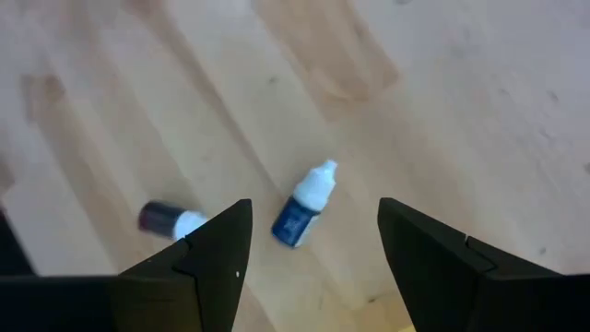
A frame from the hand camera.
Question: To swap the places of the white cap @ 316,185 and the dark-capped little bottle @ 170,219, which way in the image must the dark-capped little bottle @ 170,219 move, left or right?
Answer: right

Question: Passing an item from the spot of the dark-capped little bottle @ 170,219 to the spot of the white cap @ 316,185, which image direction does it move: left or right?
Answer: right

